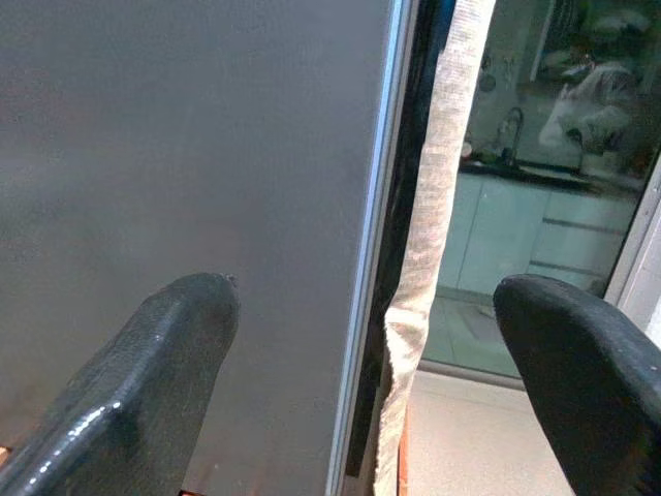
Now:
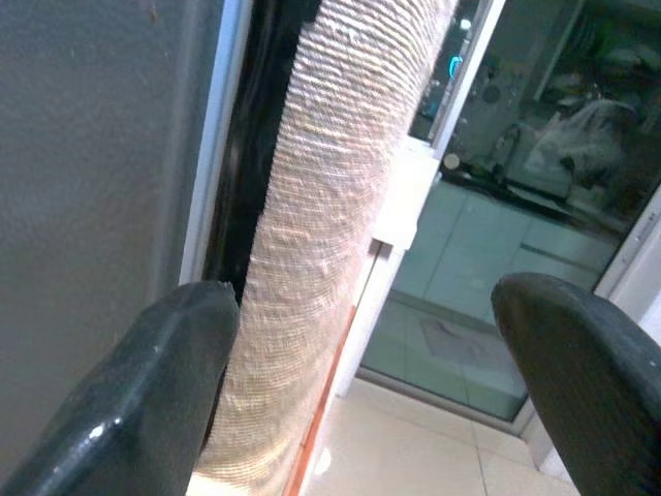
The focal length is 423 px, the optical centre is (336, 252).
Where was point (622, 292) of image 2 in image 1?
[650, 244]
